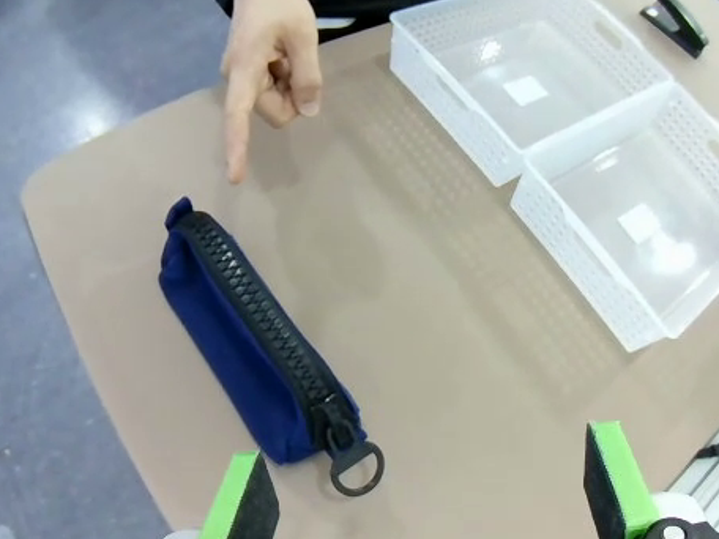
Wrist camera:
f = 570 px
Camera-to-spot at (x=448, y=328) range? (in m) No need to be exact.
0.50 meters.
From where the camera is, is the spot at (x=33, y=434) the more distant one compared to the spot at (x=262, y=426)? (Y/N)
Y.
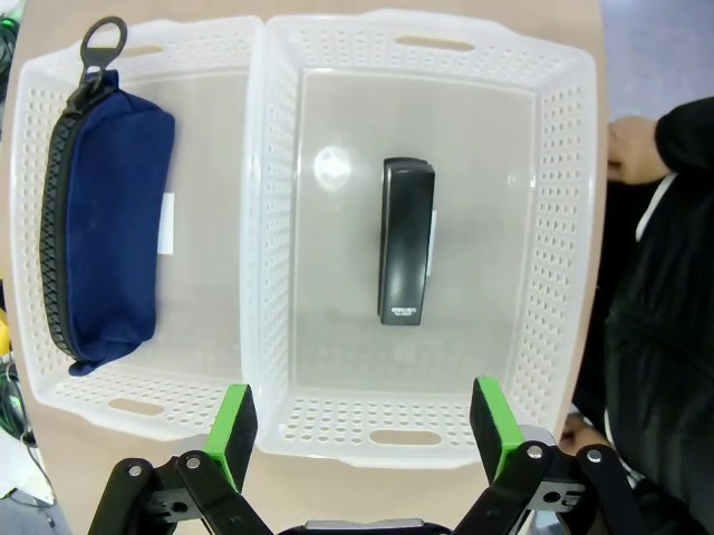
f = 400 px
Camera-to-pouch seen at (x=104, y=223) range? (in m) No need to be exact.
0.25 meters.
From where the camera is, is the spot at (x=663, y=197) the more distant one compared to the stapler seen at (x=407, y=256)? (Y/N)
Y.
